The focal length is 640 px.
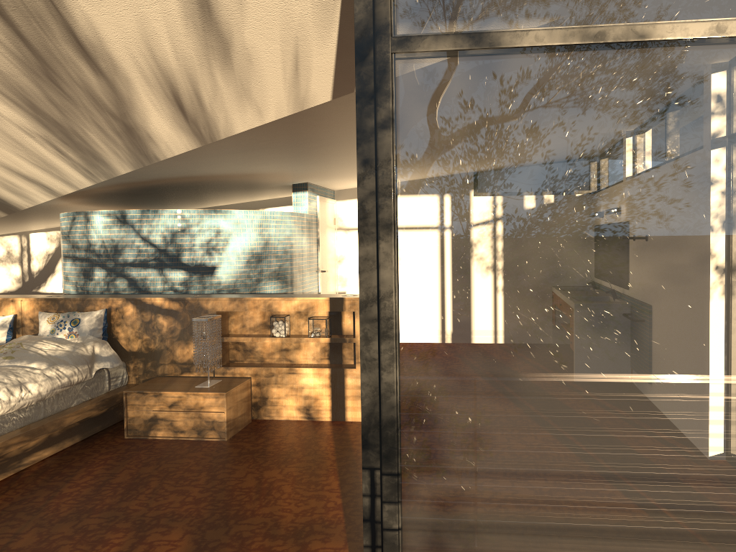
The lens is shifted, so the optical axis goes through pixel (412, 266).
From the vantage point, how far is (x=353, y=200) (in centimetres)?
871

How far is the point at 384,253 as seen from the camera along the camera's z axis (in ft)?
6.40

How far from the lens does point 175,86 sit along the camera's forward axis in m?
3.50

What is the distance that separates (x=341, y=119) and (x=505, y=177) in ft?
8.45

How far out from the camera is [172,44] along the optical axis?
3.00 metres

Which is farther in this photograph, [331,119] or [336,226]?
[336,226]

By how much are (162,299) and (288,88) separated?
7.90 feet

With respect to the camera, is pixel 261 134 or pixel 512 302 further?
pixel 261 134

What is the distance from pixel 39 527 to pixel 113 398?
1.70 m

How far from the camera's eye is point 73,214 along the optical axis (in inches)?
244

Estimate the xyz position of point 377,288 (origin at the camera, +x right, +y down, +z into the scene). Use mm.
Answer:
(-110, 70, 2017)

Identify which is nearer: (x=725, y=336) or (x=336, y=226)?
(x=725, y=336)

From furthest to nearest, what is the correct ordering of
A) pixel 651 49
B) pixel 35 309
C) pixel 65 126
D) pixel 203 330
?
pixel 35 309 > pixel 203 330 > pixel 65 126 > pixel 651 49

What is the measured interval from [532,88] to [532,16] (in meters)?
0.21

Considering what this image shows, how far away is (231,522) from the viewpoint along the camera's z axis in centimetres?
321

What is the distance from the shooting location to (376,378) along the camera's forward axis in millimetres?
2031

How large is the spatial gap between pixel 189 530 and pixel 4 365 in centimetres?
211

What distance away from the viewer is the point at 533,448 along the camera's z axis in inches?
76.0

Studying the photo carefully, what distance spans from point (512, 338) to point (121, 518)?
2497 mm

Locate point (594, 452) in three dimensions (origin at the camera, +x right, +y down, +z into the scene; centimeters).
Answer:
(55, 56, 191)

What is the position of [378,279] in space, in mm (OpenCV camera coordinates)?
(-108, 40, 2017)

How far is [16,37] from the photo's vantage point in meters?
2.93

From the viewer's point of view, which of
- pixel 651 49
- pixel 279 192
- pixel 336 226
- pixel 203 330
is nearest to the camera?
pixel 651 49
